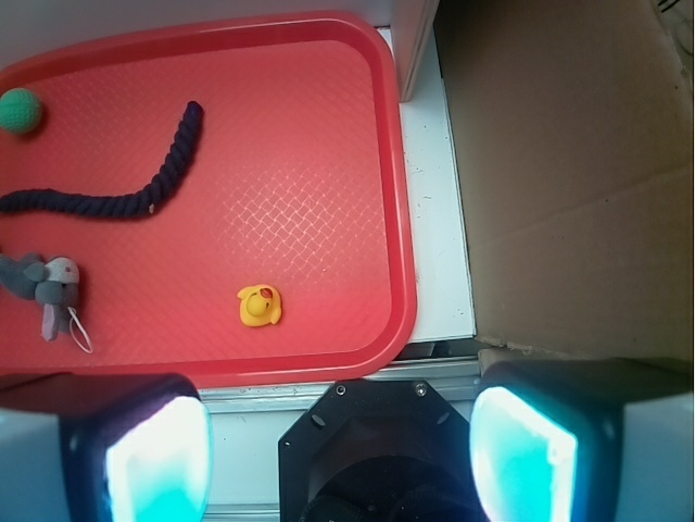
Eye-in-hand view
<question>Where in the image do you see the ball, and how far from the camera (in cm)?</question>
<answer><20, 110>, 29.5 centimeters</answer>
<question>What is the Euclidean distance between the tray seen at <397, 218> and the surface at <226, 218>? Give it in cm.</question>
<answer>14.0</answer>
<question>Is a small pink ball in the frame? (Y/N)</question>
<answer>N.</answer>
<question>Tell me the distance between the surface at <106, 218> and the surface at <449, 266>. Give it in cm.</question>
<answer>29.2</answer>
